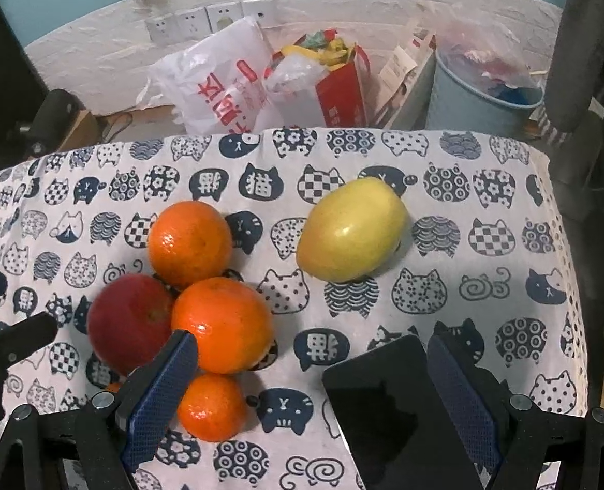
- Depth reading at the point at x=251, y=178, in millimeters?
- 263 millimeters
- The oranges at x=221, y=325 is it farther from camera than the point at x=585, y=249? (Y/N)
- N
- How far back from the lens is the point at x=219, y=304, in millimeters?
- 183 millimeters
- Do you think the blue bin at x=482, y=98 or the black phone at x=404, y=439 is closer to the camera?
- The black phone
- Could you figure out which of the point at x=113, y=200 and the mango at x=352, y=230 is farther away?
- The point at x=113, y=200
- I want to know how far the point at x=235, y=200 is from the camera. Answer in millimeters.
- 264 millimeters
